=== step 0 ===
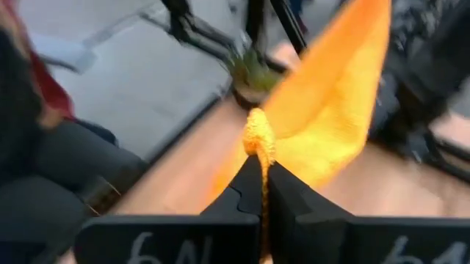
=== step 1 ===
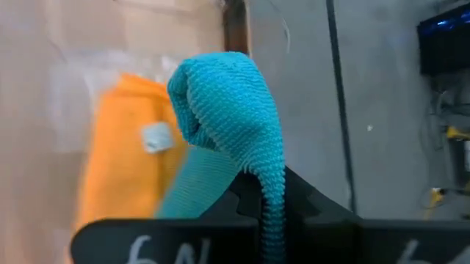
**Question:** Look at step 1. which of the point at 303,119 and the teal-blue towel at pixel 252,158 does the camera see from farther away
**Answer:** point at 303,119

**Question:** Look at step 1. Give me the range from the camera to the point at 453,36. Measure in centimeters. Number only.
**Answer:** 193.5

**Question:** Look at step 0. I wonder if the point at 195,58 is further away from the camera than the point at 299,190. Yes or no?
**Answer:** Yes

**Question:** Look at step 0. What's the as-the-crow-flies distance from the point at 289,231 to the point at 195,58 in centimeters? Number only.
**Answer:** 188.0

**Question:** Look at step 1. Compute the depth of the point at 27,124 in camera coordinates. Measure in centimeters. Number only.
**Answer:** 17.5

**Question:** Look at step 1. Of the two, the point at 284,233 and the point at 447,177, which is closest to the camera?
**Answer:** point at 284,233

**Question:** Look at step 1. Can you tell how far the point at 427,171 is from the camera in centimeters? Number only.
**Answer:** 214.8

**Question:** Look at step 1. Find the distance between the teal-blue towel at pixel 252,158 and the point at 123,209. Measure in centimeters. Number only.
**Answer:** 12.5

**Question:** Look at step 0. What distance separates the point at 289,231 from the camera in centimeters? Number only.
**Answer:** 6.0

